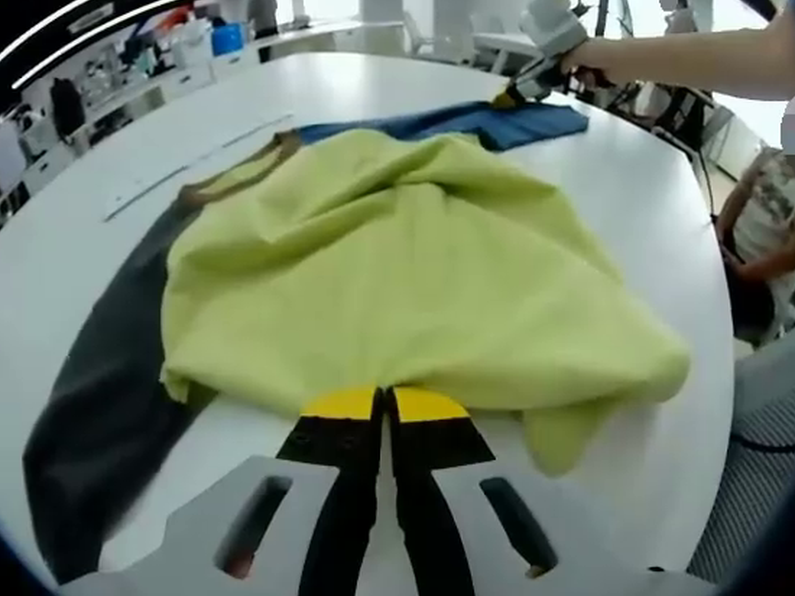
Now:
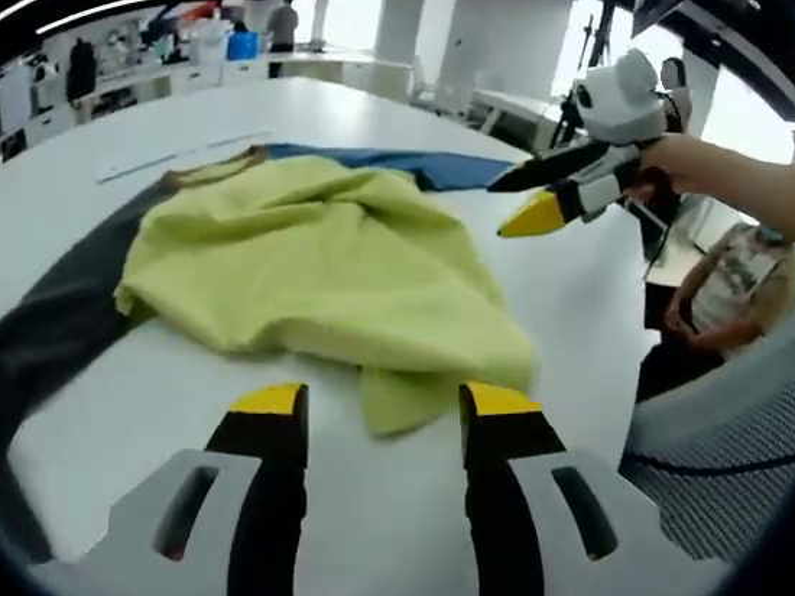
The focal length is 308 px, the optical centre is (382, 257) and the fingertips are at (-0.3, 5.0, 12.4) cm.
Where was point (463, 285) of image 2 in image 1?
[590, 268]
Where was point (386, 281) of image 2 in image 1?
[504, 280]
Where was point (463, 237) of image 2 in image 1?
[562, 204]
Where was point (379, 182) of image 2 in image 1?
[450, 153]
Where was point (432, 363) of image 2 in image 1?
[596, 387]
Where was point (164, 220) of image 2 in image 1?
[196, 254]
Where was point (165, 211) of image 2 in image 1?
[195, 242]
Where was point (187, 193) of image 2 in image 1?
[215, 208]
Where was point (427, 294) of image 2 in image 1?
[558, 289]
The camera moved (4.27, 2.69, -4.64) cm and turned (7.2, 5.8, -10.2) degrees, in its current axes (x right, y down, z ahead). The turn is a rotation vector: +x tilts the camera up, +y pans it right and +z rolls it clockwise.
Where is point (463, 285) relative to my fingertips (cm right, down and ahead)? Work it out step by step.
Match in image 1: (590, 268)
Lens distortion: too large to triangulate
Estimated depth ≈ 21.4 cm
Right of the camera ≈ 5.8 cm
Down from the camera ≈ 2.0 cm
Offset = (right, down, depth) − fingertips = (5.8, 2.0, 21.4) − (-0.3, 5.0, 12.4) = (6.1, -3.0, 9.0) cm
Between the fingers? no
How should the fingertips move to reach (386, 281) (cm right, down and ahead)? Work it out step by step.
Match in image 1: (504, 280)
Lens distortion: small
Corrected for the turn = (504, 280) rotated by (-7.2, -5.8, 10.2) degrees = (462, 336)
Shift in x = 462 − 386 = 76 px
Pixels from centre = 462 − 382 = 80 px
Depth = (focal length × move right − pixels from centre × move ahead) ÷ shift = (308 × 4.27 − 80 × (-4.64)) ÷ 76 = (1315.16 − (-371.2)) ÷ 76 = 1686.36 ÷ 76 = 22.2 cm
Right of the camera = (x − centre x) × depth ÷ focal length = (386 − 382) × 22.2 ÷ 308 = 0.3 cm
Down from the camera = (y − centre y) × depth ÷ focal length = (281 − 257) × 22.2 ÷ 308 = 1.7 cm
Offset = (right, down, depth) − fingertips = (0.3, 1.7, 22.2) − (-0.3, 5.0, 12.4) = (0.6, -3.3, 9.8) cm
Between the fingers? no
